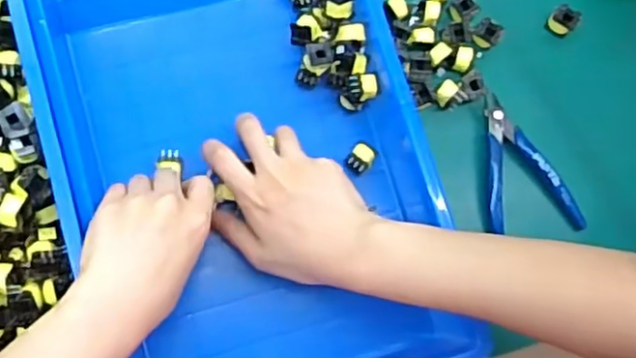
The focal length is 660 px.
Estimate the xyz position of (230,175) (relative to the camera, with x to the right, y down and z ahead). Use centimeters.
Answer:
(-6.2, -0.2, 44.7)

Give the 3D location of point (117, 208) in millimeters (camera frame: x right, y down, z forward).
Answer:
(-126, 18, 397)

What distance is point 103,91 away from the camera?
493 mm

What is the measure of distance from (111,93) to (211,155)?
109mm

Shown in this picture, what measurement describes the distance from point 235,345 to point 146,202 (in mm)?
144

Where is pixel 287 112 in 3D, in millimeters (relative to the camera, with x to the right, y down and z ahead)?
(-27, -52, 517)

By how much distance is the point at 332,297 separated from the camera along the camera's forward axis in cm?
49.5

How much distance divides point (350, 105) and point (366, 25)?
6.2cm

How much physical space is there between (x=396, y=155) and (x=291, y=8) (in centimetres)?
14.4

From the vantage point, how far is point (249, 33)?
0.521 m

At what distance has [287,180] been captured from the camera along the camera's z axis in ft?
1.457

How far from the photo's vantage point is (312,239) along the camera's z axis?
43.2 cm

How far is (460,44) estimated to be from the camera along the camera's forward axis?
1.770ft

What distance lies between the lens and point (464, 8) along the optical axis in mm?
543

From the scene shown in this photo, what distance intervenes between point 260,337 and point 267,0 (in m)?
0.266

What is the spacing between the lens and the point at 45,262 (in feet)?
1.302

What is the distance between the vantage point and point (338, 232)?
427 mm
